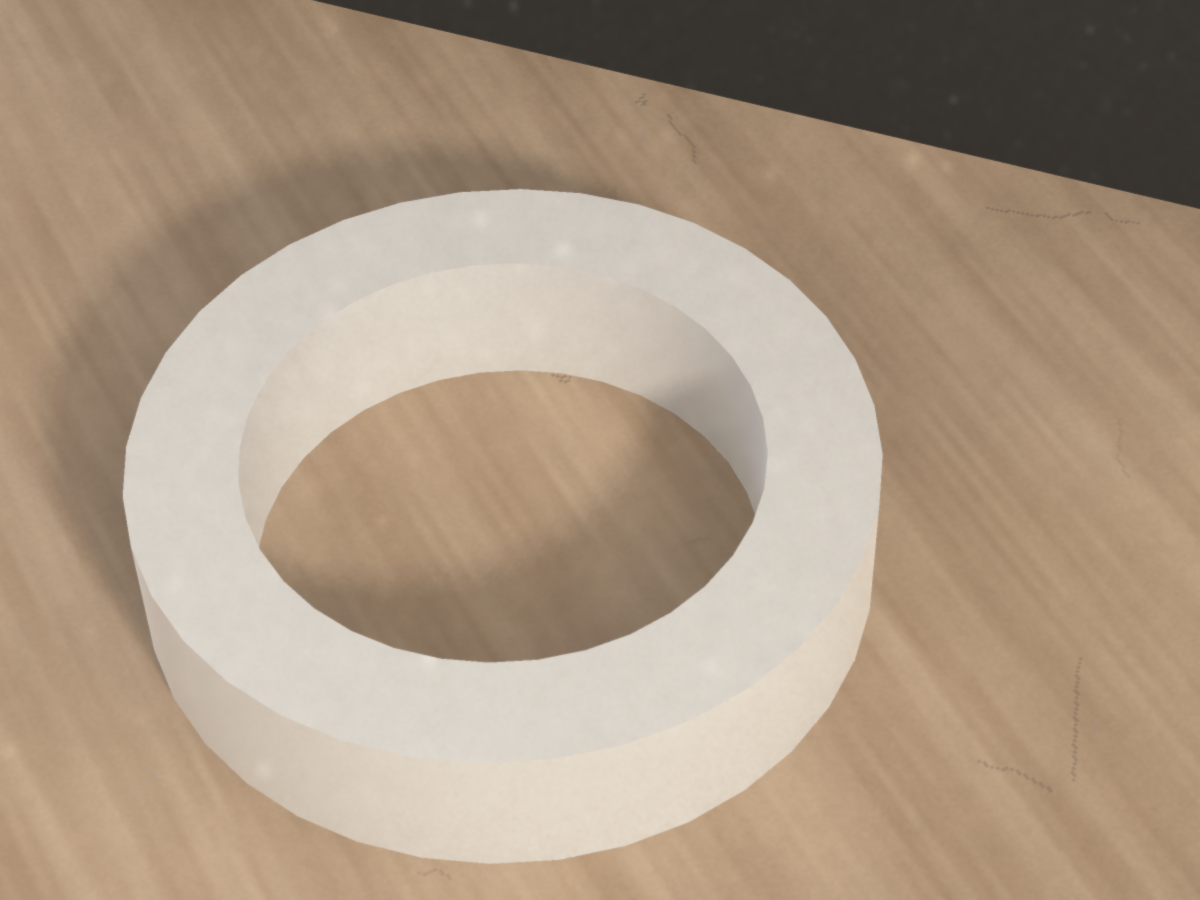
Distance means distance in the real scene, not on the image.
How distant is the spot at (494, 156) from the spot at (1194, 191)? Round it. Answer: around 5 inches
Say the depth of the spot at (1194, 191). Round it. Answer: around 18 inches
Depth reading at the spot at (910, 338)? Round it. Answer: around 18 inches
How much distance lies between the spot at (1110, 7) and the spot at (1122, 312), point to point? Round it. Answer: around 2 inches
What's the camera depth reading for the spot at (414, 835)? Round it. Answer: around 15 inches
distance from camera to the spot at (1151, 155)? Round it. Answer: around 18 inches
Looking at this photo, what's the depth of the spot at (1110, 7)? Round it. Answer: around 17 inches
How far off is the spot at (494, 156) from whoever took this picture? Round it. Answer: around 19 inches
